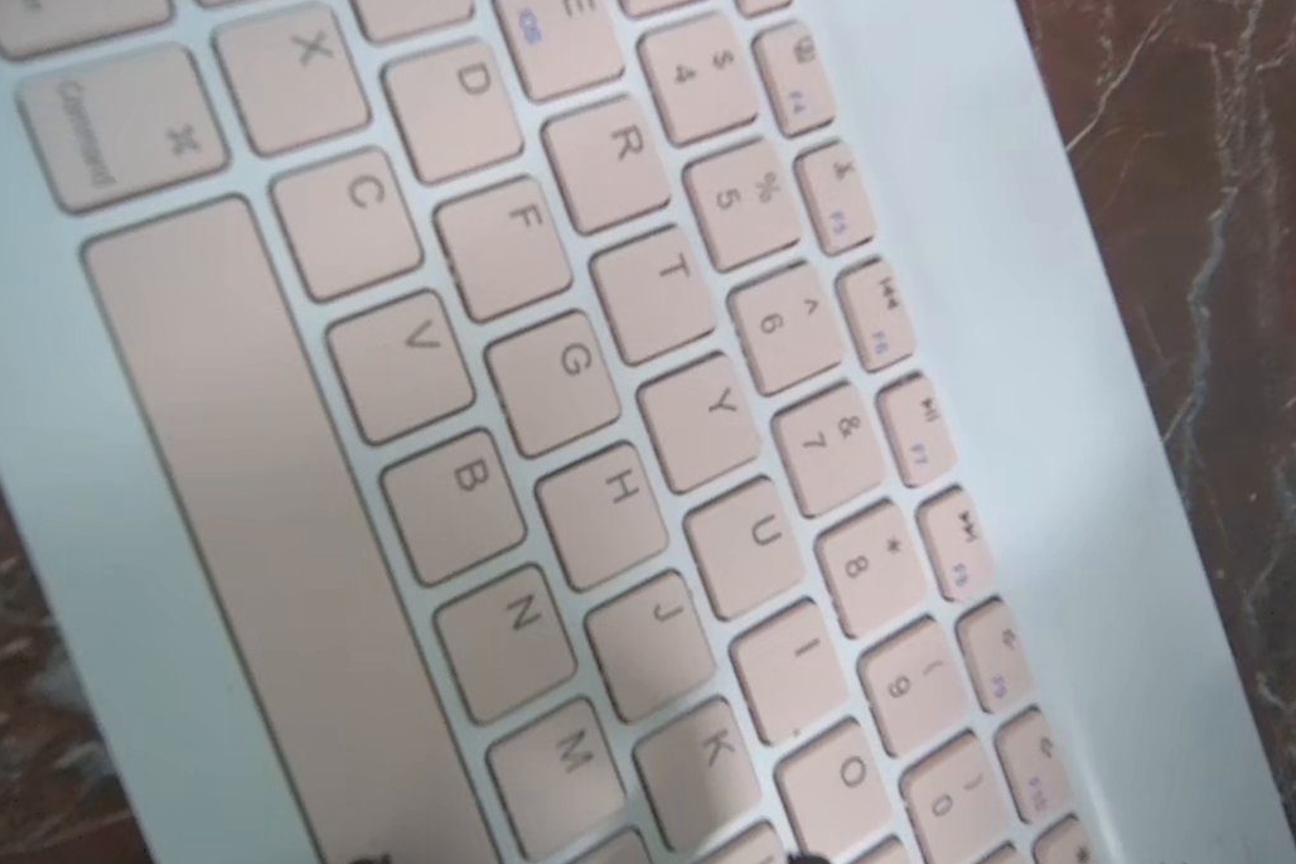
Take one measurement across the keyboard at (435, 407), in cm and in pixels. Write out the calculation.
Real size ≈ 15.2 cm
Edges: (27, 547), (1073, 191)
Size in the image = √((1073 - 27)² + (547 - 191)²) = 1105 px
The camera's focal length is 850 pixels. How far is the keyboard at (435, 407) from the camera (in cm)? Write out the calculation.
Depth = focal length × real size / size in the image = 850 × 15.2 / 1105 = 11.7 cm
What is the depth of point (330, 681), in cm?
10.1
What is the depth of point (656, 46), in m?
0.12
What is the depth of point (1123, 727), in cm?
13.2
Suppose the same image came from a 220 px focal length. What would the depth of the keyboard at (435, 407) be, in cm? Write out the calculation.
Depth = focal length × real size / size in the image = 220 × 15.2 / 1105 = 3.0 cm
